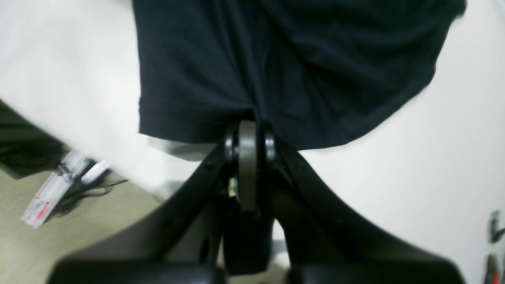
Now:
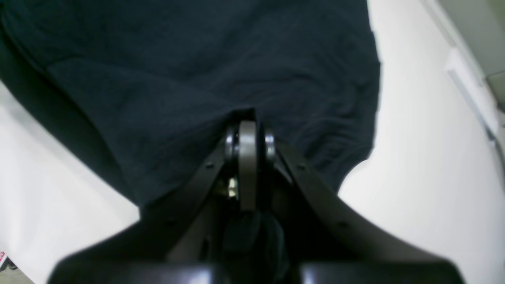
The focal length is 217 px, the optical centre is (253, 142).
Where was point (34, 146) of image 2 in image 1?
[117, 56]
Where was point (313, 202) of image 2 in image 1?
on the gripper
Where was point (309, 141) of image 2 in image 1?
[396, 42]
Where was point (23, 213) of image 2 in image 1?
[123, 128]
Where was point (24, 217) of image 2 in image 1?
[125, 132]
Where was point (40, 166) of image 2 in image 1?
[128, 79]
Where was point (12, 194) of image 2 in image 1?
[108, 110]
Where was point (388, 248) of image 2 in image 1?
on the gripper
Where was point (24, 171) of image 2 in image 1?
[114, 84]
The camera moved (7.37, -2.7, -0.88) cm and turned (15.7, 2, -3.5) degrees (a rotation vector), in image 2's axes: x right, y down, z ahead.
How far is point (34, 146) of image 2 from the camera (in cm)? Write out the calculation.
Same point in image 1: (117, 56)
Lens distortion: small
With the camera's turn undone = (117, 56) rotated by (-15.7, -2, 3.5) degrees = (120, 111)
Parallax in x = 120 − 34 = 86 px
Pixels from centre = 120 − 253 = -133 px
Depth = (focal length × move right − pixels from centre × move ahead) / parallax = (217 × 7.37 − (-133) × (-0.88)) / 86 = (1599.29 − 117.04) / 86 = 1482.25 / 86 = 17.2 cm
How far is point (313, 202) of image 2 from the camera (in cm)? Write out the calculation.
Same point in image 1: it moves with the camera, so can't triangulate
Estimated depth ≈ 6.4 cm
